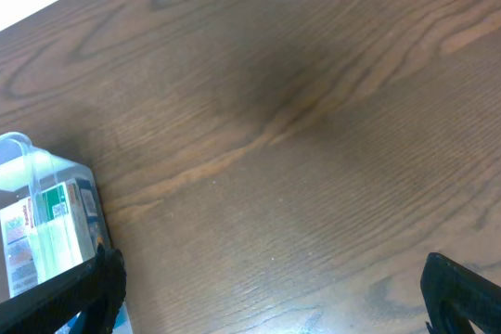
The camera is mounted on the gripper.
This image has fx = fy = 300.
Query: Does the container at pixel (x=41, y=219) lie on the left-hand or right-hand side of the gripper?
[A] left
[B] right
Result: A
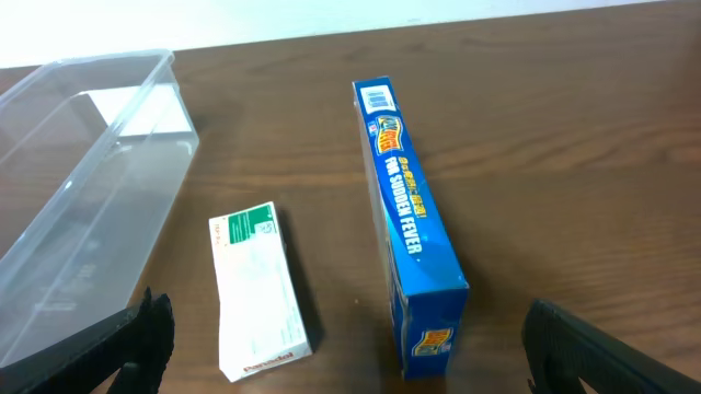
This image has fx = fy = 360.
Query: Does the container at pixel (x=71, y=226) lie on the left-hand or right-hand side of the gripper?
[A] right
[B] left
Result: B
